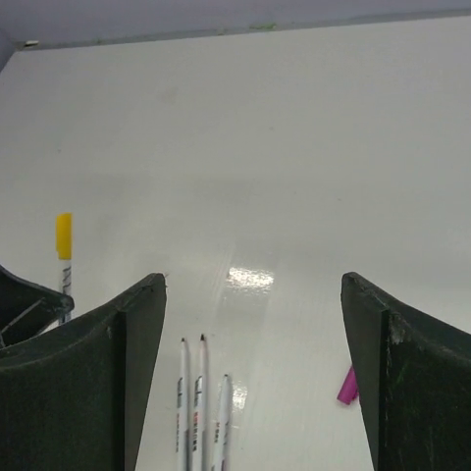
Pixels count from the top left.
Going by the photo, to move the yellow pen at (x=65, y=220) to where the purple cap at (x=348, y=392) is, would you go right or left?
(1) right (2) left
1
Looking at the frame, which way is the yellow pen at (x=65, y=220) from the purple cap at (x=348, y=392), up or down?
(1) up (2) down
1
